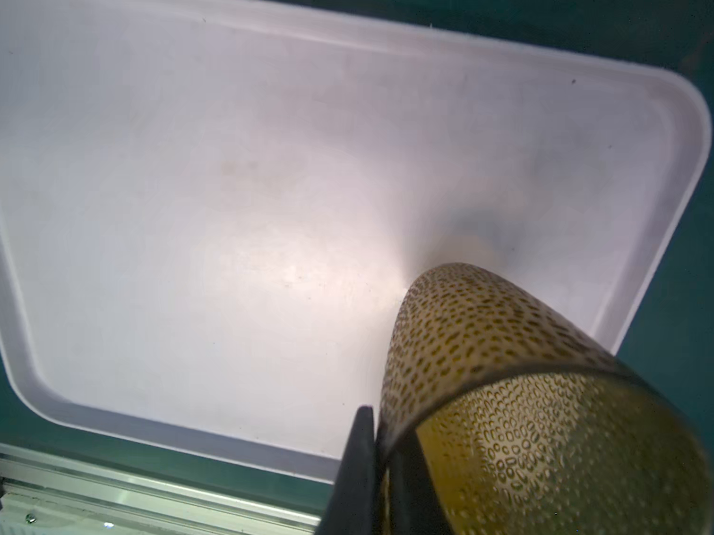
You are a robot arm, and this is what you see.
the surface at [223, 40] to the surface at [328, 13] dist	52 mm.
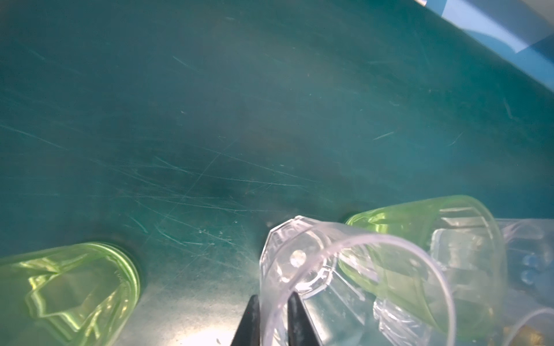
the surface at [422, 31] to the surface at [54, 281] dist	365 mm.
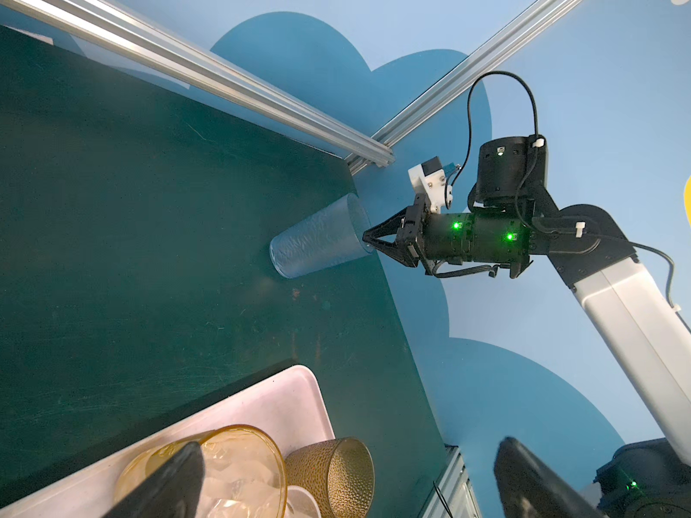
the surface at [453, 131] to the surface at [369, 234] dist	390 mm.
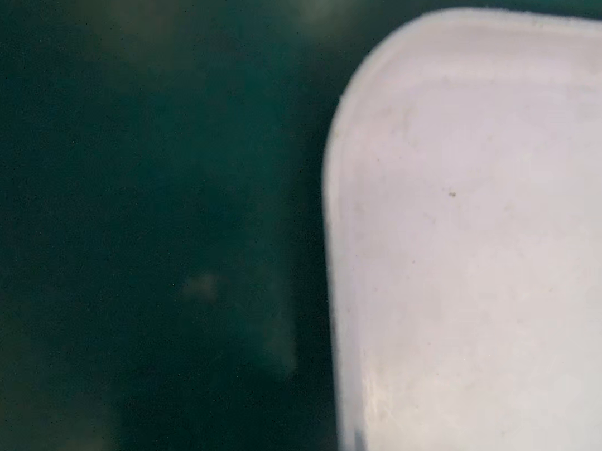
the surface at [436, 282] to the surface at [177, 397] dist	72 mm.
